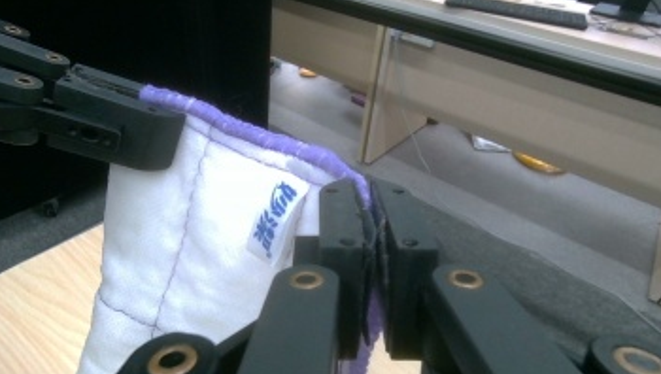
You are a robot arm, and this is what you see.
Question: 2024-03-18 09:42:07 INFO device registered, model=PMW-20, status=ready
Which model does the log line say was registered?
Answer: The registered model is PMW-20.

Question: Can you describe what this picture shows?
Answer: Black robot grippers hold up a white cloth with purple edging over a light wooden surface, with office desks in the background.

Question: How far from point column 240, row 272 is point column 406, row 19? (in centimeters) Use a full sentence.
Answer: Point column 406, row 19 and point column 240, row 272 sit about 93.9 cm from each other.

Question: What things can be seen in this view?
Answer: There are black grippers, a white cloth with a purple edge and a label, a wooden surface, desks, a keyboard and a grey floor.

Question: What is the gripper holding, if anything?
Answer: A white cloth with purple edging

